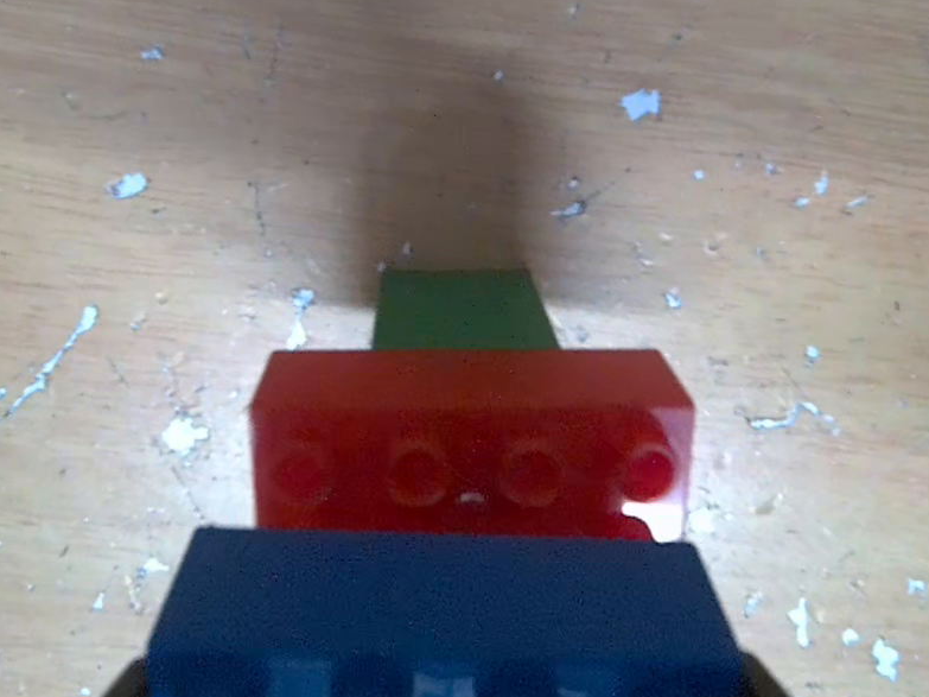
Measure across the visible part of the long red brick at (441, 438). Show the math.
Actual span ≈ 6.0 cm
Edges: (253, 432), (690, 446)
Span in pixels = sqrt((690 - 253)^2 + (446 - 432)^2) = 437 px
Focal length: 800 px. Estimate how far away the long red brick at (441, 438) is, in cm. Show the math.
Distance from the camera = focal length * actual span / span in pixels = 800 * 6.0 / 437 = 11.0 cm
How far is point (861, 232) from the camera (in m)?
0.17
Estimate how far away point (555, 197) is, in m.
0.16
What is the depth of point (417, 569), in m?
0.09
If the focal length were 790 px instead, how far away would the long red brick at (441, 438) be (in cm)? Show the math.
Distance from the camera = focal length * actual span / span in pixels = 790 * 6.0 / 437 = 10.8 cm
